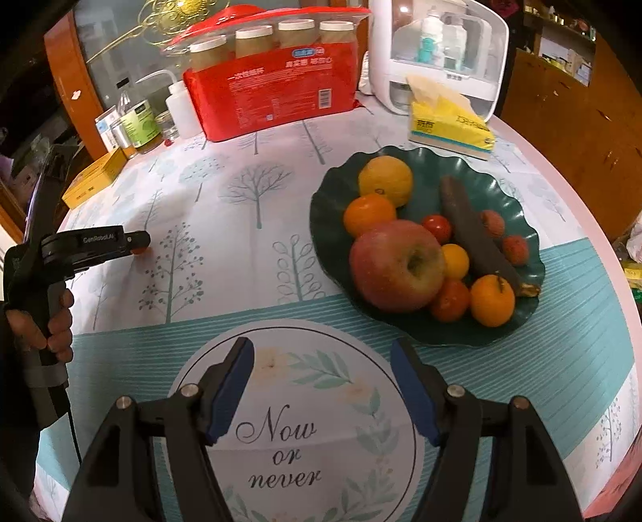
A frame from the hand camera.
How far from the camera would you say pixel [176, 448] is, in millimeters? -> That's 47 mm.
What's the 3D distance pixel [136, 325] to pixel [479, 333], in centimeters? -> Approximately 30.9 cm.
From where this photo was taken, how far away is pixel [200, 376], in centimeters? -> Around 17.0 cm.
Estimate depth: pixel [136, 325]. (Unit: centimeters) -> I'd say 19.5 cm.
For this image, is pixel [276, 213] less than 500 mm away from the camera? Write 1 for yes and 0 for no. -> 1
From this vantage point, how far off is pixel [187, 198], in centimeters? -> Roughly 28.4 cm from the viewpoint.
